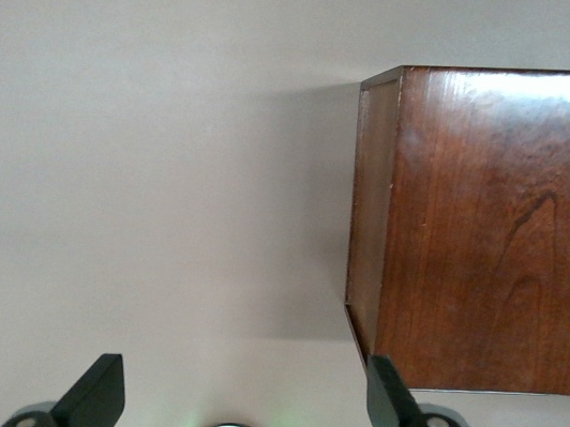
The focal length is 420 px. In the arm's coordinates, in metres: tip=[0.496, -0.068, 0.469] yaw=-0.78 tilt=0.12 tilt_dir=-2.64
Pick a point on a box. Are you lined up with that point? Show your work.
Box: at (489, 226)
Going straight down, the gripper lands at: (275, 196)
Offset right in the picture ~ 0.221 m
Offset up in the picture ~ -0.001 m
Picture right, in the arm's axes = (cos(yaw), sin(yaw)) = (cos(-0.78), sin(-0.78)) = (0.711, -0.703)
Picture up, in the arm's axes = (-sin(yaw), cos(yaw)) = (0.703, 0.711)
Move = offset right * picture right + offset up * picture up = 0.221 * (0.711, -0.703) + (-0.001) * (0.703, 0.711) = (0.156, -0.156) m
New position = tip + move = (0.496, -0.068) + (0.156, -0.156) = (0.652, -0.224) m
Length of the move = sqrt(0.156**2 + (-0.156)**2) = 0.221 m
Lined up (within 0.02 m)? 0.221 >= 0.02, so no
